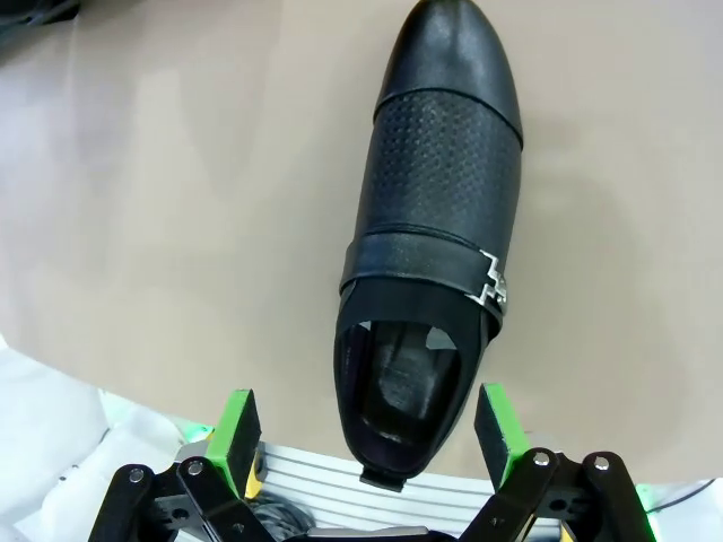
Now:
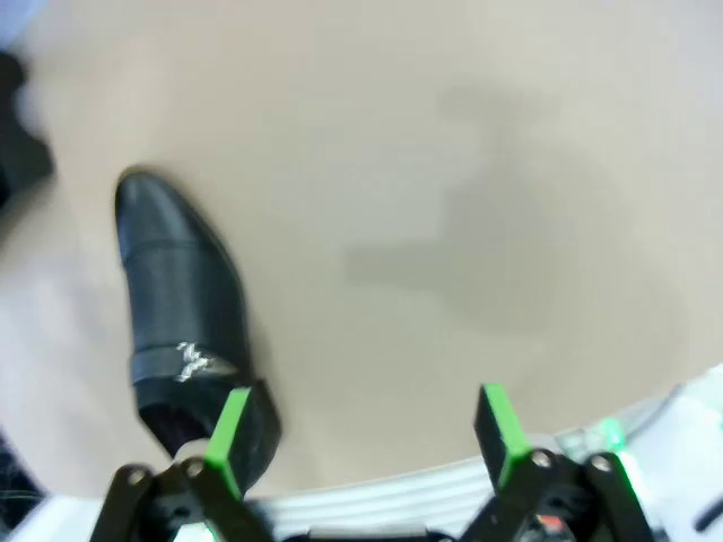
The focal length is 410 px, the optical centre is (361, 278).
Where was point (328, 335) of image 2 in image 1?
[562, 310]
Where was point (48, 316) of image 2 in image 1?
[135, 125]
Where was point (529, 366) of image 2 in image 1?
[693, 413]
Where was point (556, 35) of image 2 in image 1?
out of view
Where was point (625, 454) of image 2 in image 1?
[649, 520]
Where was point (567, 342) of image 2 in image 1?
out of view
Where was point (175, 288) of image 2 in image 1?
[464, 169]
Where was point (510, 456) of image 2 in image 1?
on the gripper
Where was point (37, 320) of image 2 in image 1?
[113, 124]
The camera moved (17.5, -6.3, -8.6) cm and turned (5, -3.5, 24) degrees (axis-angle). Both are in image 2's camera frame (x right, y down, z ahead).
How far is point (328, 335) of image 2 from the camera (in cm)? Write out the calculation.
Same point in image 1: (562, 310)
Lens distortion: too large to triangulate
Depth by eye ≈ 32.5 cm
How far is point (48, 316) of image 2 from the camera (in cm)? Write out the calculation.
Same point in image 1: (135, 125)
Lens distortion: too large to triangulate
Depth by eye ≈ 38.2 cm
